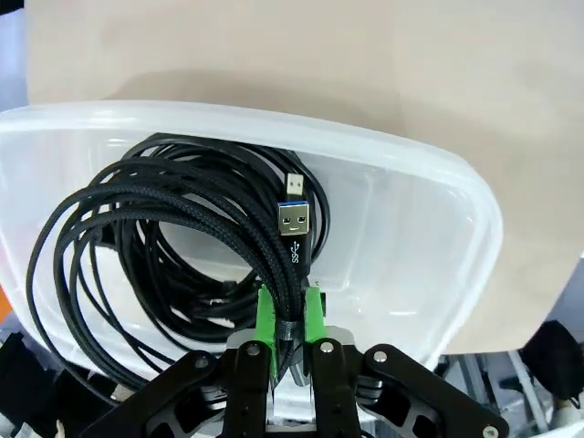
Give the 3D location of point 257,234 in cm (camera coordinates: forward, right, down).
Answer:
(13.3, -1.3, 0.4)

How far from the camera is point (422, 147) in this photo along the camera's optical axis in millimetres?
134

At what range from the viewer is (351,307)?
0.308 meters

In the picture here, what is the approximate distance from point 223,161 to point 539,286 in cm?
35.6

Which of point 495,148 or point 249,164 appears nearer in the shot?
point 249,164

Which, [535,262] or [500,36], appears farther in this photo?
[535,262]

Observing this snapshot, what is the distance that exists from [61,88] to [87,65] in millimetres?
37

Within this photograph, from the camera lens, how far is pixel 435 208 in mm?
260

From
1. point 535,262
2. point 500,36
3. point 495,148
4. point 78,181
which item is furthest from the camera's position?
point 535,262

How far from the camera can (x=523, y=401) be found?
50.70 inches

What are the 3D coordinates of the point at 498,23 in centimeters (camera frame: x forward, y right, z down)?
(17.7, 15.3, -15.0)

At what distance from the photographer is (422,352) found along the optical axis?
18.9cm

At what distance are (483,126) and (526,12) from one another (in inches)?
4.17

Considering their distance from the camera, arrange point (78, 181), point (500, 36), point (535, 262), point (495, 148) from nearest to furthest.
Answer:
point (500, 36), point (495, 148), point (78, 181), point (535, 262)

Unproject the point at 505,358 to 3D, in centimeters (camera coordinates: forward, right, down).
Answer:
(161.6, 131.5, 81.2)

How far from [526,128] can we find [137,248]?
32.4 centimetres

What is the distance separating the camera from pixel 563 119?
20.5cm

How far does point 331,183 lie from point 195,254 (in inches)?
5.32

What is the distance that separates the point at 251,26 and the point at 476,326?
37.5cm

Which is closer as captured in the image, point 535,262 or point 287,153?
point 287,153

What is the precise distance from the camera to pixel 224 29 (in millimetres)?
202

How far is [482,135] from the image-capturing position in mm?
224

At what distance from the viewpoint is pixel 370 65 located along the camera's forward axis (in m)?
0.208
